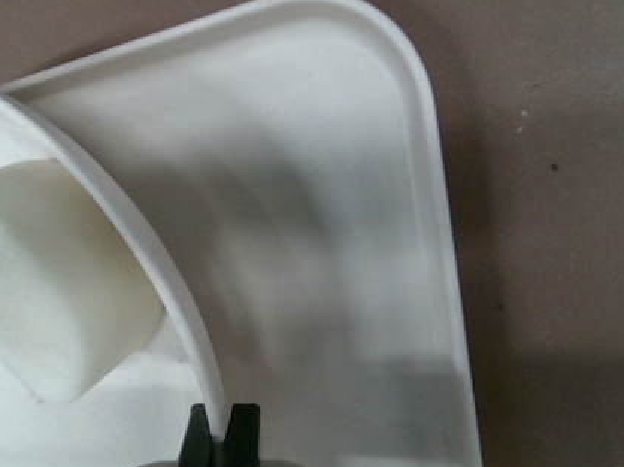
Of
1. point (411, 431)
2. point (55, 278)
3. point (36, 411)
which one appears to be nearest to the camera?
point (55, 278)

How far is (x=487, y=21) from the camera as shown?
5.52 inches

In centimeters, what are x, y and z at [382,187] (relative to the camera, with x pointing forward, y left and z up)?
(14.9, -1.8, 1.2)

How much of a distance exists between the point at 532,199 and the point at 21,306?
0.127 m

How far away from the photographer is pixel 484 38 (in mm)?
141

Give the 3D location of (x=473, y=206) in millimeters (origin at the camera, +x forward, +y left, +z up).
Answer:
(148, -40, 7)

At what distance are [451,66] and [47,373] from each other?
12.7 cm

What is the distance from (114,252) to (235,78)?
0.189 feet

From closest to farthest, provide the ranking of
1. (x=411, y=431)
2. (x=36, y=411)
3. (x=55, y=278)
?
1. (x=55, y=278)
2. (x=411, y=431)
3. (x=36, y=411)

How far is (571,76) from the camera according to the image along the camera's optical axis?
136mm

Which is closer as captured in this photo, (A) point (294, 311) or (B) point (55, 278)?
(B) point (55, 278)

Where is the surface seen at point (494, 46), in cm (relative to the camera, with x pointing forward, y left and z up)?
(14.0, -4.3, 4.4)

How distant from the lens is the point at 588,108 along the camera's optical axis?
135 mm

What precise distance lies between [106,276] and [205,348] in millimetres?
33

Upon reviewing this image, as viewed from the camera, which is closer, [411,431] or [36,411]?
[411,431]

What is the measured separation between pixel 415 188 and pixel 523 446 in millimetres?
72

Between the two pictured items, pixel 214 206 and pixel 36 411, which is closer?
pixel 214 206

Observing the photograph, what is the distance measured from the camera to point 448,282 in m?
0.148

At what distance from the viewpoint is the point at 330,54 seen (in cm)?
14.6

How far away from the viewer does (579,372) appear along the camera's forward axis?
145 mm

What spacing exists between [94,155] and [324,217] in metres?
0.078

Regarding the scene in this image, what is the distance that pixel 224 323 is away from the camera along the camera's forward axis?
170 mm

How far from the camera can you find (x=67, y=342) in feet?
0.455
